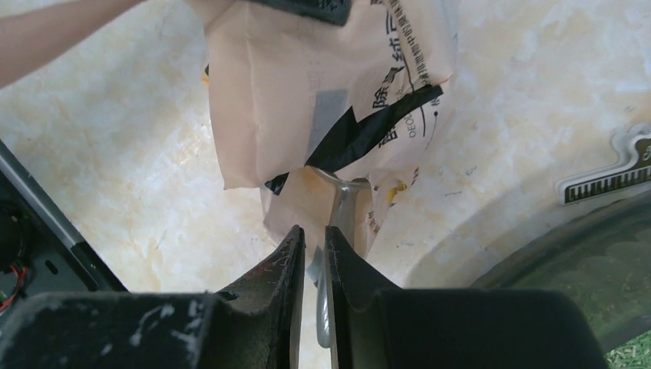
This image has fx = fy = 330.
Camera distance of point (236, 78)? Answer: 121 millimeters
More than 200 millimeters between the camera and point (579, 204)? (yes/no) Answer: Yes
How much is the distance from point (236, 78) to point (528, 250)? Answer: 237 millimeters
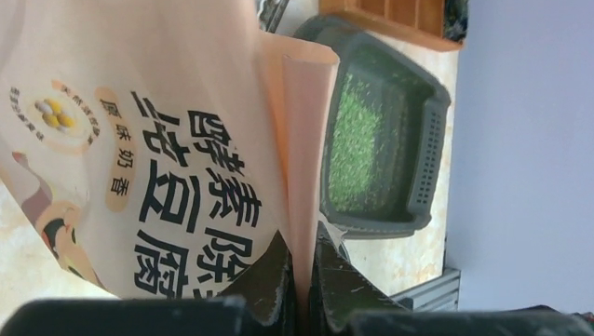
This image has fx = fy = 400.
Camera distance of point (175, 279)? Answer: 176 millimeters
More than 400 millimeters between the camera and point (528, 6)? (yes/no) Answer: Yes
How much is the distance from point (411, 249) to point (528, 6)? Answer: 546 millimeters
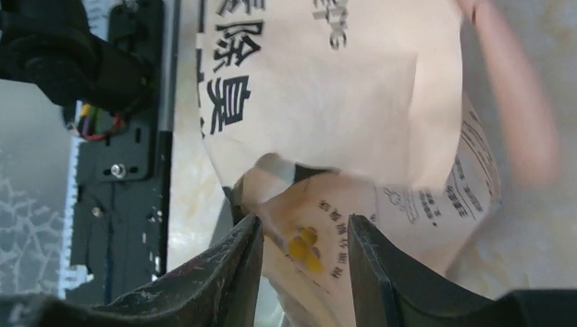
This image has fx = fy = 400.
Camera distance of point (190, 273)? Answer: 92 millimeters
More than 54 millimeters between the camera and point (192, 278)? (yes/no) Answer: Yes
How much is the distance from point (495, 179) to point (292, 187)? Answer: 131 millimeters
